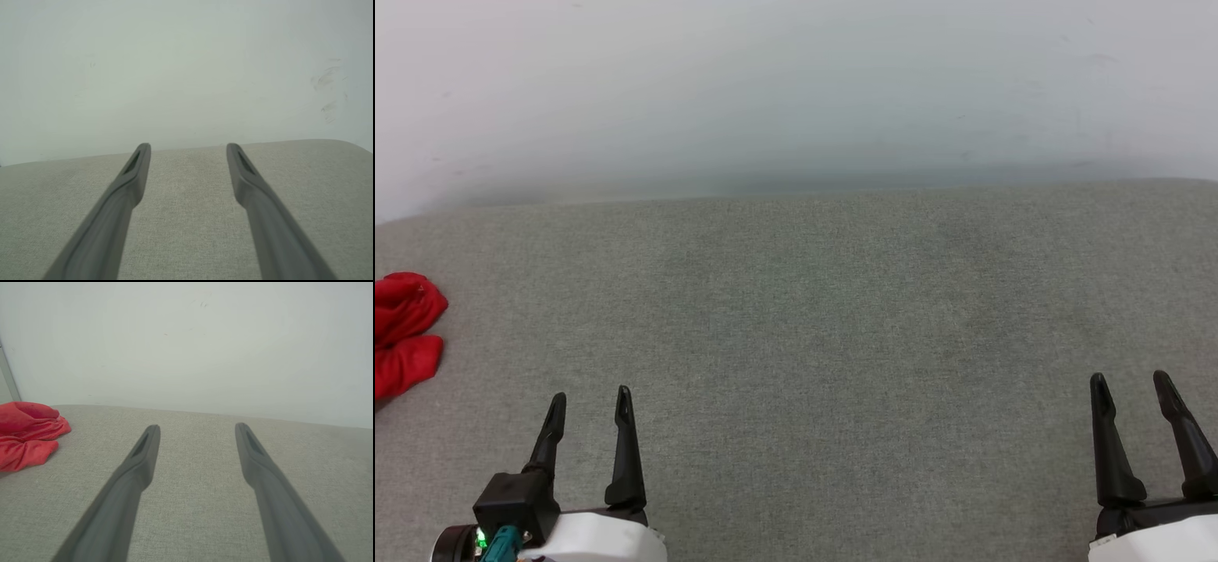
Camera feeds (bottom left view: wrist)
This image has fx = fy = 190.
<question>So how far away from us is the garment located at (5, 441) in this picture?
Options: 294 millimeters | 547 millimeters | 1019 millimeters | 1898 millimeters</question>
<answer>294 millimeters</answer>
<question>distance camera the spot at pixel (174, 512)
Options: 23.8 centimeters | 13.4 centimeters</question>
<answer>23.8 centimeters</answer>
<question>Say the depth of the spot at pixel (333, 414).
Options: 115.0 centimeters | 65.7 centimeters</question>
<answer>65.7 centimeters</answer>
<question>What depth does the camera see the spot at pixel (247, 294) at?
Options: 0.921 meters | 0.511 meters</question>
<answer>0.511 meters</answer>
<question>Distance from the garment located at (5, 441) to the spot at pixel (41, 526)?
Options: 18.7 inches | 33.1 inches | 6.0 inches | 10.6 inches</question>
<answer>6.0 inches</answer>
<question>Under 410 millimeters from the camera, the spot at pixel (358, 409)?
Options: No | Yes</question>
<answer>No</answer>
